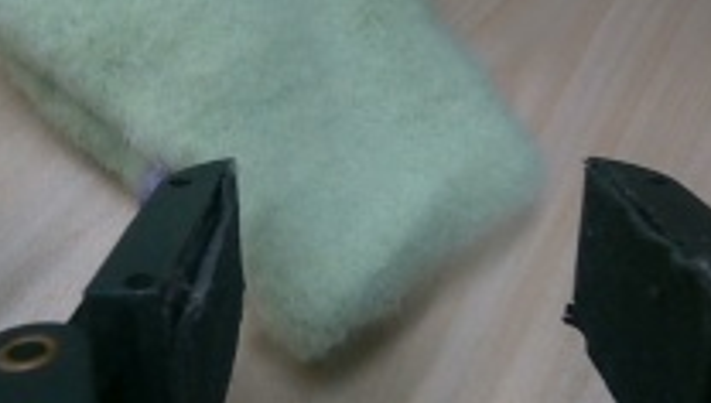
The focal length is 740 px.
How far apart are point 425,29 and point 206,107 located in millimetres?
49

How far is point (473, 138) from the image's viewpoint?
128mm

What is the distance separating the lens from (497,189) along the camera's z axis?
13.0 cm

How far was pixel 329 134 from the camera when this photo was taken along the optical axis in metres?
0.111

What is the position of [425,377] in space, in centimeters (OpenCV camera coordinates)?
(1.2, 3.1, 13.2)

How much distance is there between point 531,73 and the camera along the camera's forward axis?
0.166 meters

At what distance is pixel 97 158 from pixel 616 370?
95 mm

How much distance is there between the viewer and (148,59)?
122mm

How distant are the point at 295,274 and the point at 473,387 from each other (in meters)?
0.049

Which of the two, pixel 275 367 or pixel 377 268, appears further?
pixel 275 367

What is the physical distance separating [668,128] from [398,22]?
0.074 m

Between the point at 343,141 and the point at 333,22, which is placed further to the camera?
the point at 333,22

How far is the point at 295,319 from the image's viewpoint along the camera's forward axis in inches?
3.93

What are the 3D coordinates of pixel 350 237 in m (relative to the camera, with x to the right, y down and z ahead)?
(-0.001, 0.005, 0.102)

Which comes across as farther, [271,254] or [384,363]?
[384,363]

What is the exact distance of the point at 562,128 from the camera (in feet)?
0.529

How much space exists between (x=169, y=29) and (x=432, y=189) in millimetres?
52

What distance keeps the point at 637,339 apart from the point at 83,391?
0.193ft

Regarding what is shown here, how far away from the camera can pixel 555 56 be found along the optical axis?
17.0 cm

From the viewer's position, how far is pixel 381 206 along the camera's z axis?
0.107 metres

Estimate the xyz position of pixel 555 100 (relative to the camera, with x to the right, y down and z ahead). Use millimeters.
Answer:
(45, -23, 164)
